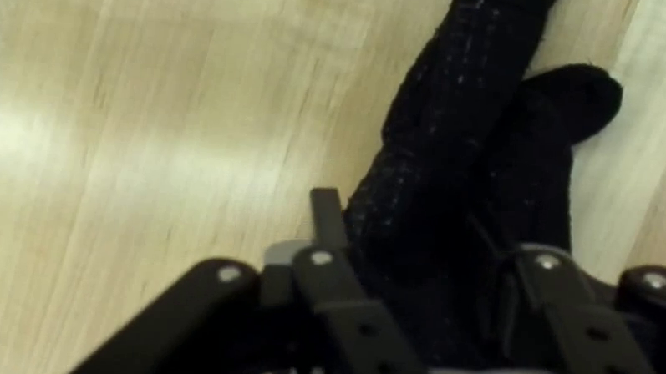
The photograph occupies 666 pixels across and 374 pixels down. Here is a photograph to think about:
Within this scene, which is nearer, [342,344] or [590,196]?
[342,344]

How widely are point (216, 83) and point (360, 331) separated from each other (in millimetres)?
144

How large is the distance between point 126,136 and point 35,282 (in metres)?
0.070

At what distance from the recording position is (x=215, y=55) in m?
0.218

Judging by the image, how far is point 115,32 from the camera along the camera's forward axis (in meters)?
0.222

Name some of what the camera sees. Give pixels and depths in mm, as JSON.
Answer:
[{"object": "black glove", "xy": [463, 115], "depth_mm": 179}]

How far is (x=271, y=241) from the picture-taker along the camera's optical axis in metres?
0.222

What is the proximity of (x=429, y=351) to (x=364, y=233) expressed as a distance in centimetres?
3.9

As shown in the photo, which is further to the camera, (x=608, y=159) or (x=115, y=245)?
(x=115, y=245)

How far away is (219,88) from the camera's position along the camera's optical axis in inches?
8.62

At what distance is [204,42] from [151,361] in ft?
0.493

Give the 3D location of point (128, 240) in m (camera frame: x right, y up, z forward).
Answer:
(-0.078, -0.020, 0.228)

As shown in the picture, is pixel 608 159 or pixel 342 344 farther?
pixel 608 159

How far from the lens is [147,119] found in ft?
0.732

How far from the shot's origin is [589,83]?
19.6cm

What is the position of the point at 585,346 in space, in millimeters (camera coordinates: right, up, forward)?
(38, -24, 96)

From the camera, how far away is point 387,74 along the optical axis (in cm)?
21.2

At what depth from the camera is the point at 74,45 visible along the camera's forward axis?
224 mm
